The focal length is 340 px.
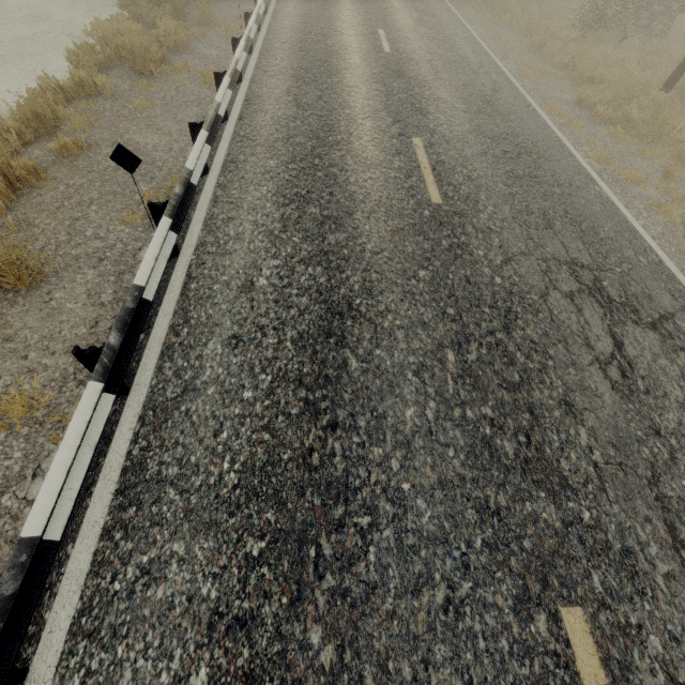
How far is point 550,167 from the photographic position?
6.79 m

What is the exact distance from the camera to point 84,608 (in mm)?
2379

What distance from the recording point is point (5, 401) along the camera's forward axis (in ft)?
10.5

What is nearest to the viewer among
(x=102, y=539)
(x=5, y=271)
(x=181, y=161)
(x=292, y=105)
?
(x=102, y=539)

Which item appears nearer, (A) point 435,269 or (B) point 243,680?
(B) point 243,680

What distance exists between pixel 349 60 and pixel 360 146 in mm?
4670

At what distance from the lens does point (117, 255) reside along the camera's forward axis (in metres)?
4.58

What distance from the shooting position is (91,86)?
707cm

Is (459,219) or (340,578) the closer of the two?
(340,578)

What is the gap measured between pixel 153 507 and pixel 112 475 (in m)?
0.48

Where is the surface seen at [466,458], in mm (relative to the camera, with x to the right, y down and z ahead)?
(1131, 1063, 3135)

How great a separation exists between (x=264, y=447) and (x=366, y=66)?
1011 centimetres

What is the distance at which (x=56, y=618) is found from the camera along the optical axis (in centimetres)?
235

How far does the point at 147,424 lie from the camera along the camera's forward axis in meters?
3.15

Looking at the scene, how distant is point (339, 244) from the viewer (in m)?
4.74

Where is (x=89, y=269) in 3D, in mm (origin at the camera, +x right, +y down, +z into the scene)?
(-3245, -940, 4391)

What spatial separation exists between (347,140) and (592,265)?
4.72 meters

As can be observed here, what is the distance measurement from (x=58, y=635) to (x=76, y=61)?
1093cm

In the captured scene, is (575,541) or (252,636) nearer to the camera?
(252,636)

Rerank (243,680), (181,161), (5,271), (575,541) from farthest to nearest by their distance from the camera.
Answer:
(181,161) → (5,271) → (575,541) → (243,680)

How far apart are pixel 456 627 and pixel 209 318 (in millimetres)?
3573

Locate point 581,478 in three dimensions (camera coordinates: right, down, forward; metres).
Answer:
(2.19, 1.25, 3.13)

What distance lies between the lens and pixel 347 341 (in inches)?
149
